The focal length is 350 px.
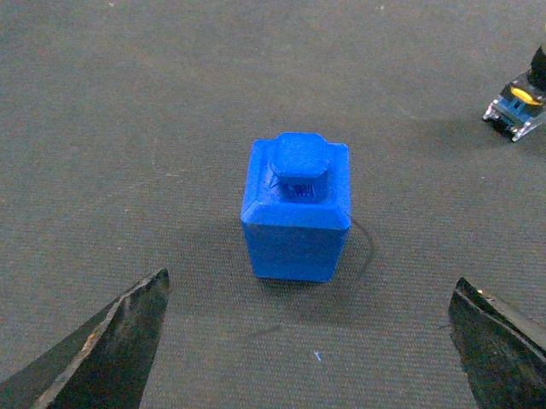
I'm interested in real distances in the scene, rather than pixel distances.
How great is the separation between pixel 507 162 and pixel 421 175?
6.5 centimetres

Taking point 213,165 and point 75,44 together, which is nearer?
point 213,165

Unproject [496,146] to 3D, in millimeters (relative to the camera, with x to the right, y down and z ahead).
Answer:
(157, -48, 251)

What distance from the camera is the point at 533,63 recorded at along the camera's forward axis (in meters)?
0.217

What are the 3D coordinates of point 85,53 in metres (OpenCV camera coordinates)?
(-0.178, -0.145, 0.312)

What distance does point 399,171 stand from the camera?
0.240 metres

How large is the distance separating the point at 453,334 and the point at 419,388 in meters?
0.091

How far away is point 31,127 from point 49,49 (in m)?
0.102

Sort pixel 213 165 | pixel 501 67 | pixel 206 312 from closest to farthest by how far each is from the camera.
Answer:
1. pixel 206 312
2. pixel 213 165
3. pixel 501 67

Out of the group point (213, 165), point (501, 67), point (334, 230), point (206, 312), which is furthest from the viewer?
point (501, 67)

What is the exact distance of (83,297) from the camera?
0.637 feet

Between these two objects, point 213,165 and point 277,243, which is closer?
point 277,243

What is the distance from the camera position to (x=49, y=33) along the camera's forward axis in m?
0.328

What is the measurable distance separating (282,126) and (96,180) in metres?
0.138

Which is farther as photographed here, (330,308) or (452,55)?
(452,55)

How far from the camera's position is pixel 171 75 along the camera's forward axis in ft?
0.969

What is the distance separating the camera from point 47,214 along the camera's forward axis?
221 millimetres

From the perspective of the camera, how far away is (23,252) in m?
0.207

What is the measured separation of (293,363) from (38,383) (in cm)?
13.4

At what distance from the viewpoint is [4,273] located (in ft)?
0.660

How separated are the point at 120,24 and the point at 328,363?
35.8 centimetres

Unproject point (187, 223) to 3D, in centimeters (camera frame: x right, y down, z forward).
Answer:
(-6.0, 0.7, 21.8)

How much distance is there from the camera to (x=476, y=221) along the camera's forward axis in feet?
0.721
